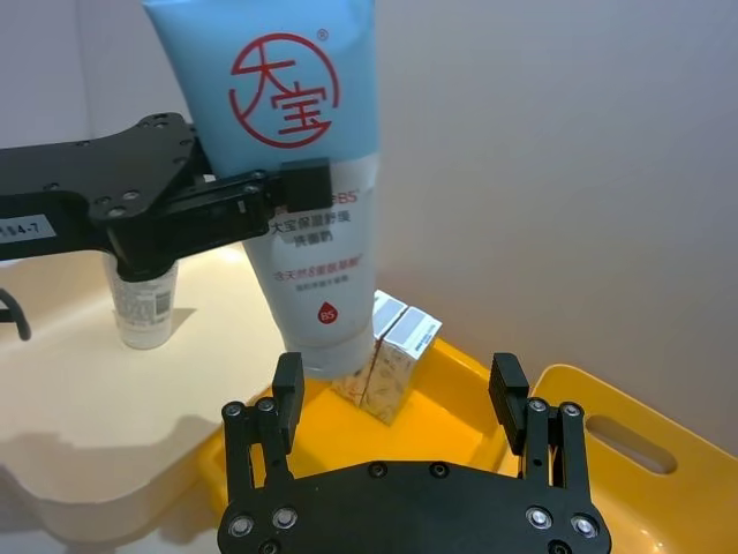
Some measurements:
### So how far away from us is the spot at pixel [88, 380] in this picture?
0.410 m.

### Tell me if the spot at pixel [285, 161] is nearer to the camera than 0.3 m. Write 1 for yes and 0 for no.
1

